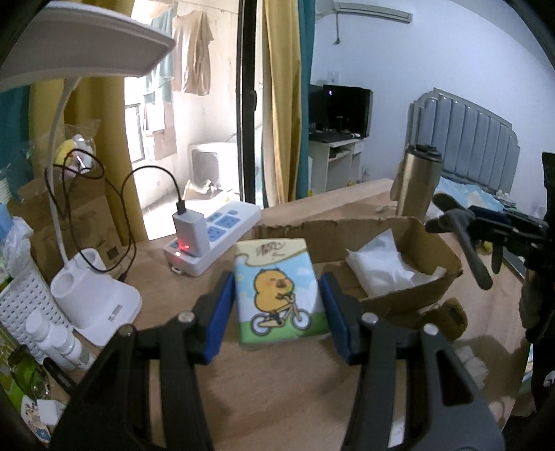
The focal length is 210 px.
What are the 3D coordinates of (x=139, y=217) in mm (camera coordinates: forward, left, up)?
(397, 300, 15)

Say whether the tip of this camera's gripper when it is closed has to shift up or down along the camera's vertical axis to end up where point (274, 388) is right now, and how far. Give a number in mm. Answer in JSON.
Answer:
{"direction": "down", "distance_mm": 119}

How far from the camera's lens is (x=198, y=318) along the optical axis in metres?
0.076

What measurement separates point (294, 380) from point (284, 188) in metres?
0.926

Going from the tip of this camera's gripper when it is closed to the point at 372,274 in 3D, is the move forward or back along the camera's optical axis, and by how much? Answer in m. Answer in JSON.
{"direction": "forward", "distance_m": 0.107}

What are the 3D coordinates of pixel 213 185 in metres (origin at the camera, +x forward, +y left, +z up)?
(2.266, 0.698, 0.433)

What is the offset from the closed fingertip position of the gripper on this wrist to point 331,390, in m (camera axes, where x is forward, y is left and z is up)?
(0.021, -0.053, -0.123)

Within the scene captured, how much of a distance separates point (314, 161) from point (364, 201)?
0.849 m

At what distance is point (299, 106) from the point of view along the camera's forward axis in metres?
0.917

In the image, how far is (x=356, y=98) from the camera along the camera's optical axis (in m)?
1.499

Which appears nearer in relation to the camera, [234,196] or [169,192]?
[234,196]

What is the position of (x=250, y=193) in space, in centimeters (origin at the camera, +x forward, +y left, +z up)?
(134.5, 16.3, 20.0)

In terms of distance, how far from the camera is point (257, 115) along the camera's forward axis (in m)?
1.148

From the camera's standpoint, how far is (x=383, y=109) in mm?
1658

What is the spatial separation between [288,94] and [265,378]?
97.8 cm

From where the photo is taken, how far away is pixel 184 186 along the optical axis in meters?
2.285

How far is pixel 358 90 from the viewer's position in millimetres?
1456

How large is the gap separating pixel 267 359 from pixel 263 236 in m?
0.148

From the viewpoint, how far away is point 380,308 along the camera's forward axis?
0.189 m

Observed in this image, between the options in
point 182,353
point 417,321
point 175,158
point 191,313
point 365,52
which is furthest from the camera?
point 175,158

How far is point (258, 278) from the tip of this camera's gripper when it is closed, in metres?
0.025

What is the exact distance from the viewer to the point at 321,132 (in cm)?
149.4

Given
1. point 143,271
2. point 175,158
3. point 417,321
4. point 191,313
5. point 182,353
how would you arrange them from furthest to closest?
point 175,158 > point 143,271 > point 417,321 > point 191,313 > point 182,353

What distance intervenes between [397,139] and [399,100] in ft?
1.323

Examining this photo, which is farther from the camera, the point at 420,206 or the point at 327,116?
the point at 327,116

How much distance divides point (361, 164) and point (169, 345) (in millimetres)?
2271

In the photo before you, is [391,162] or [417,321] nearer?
[417,321]
